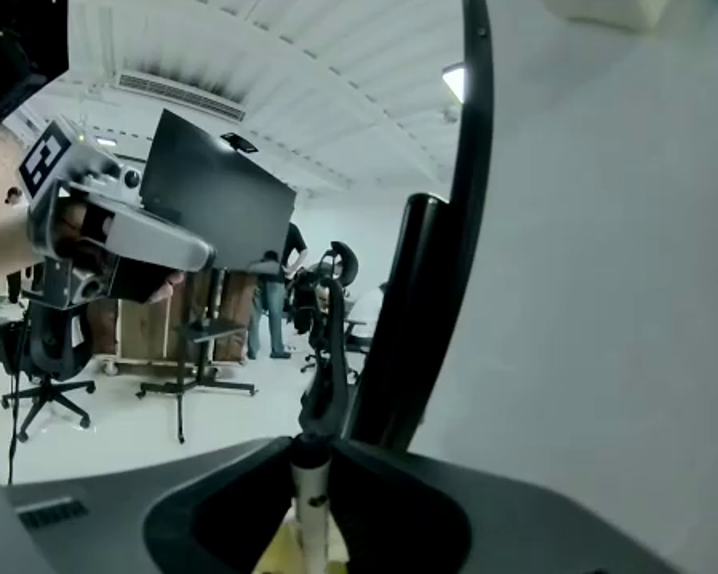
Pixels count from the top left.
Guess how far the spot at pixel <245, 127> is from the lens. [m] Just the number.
2.98
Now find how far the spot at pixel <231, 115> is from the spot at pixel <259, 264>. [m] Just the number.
1.91
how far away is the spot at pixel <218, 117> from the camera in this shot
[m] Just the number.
2.10
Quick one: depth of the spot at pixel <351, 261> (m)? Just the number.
0.85
